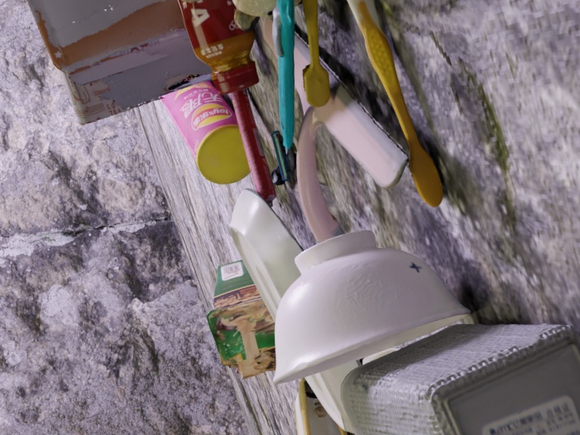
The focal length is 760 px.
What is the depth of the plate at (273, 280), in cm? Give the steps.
Opposite edges: (234, 205), (352, 429)
Actual size parallel to the image plane ≈ 24.0 cm
Apparent size = √((352 - 234)² + (429 - 205)²) = 253 px
Depth = focal length · actual size / apparent size = 760 · 24.0 / 253 = 72.1 cm
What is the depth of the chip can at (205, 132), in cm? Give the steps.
Opposite edges: (186, 86), (238, 182)
Actual size parallel to the image plane ≈ 13.1 cm
Apparent size = √((238 - 186)² + (182 - 86)²) = 109 px
Depth = focal length · actual size / apparent size = 760 · 13.1 / 109 = 91.3 cm
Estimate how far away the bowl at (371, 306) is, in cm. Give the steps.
Opposite edges: (274, 378), (468, 310)
Actual size parallel to the image plane ≈ 11.9 cm
Apparent size = √((468 - 274)² + (378 - 310)²) = 206 px
Depth = focal length · actual size / apparent size = 760 · 11.9 / 206 = 43.9 cm
